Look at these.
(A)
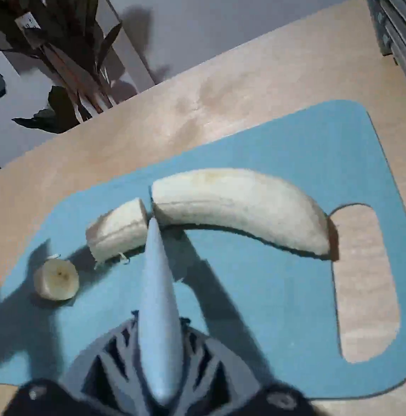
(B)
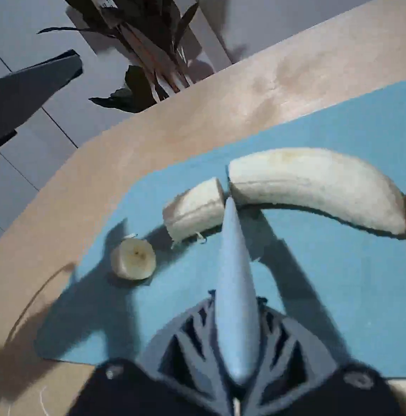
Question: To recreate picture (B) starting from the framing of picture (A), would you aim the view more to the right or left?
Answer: left

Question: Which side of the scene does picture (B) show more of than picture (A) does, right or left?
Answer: left

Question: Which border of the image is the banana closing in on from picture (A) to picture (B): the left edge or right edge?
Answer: right edge

